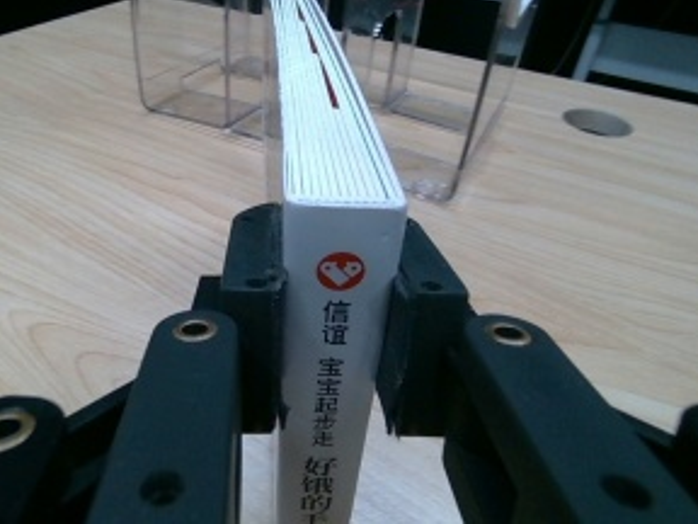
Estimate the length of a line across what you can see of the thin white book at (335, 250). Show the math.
Actual span ≈ 1.7 cm
Edge pixels: (284, 251), (400, 249)
Span in the image = √((400 - 284)² + (251 - 249)²) = 116 px
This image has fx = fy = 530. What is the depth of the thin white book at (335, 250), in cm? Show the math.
Depth = focal length × actual span / span in the image = 530 × 1.7 / 116 = 7.8 cm
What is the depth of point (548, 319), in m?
0.238
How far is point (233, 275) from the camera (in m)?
0.079
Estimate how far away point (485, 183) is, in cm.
33.1
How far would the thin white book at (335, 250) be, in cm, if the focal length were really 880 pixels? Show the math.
Depth = focal length × actual span / span in the image = 880 × 1.7 / 116 = 12.9 cm
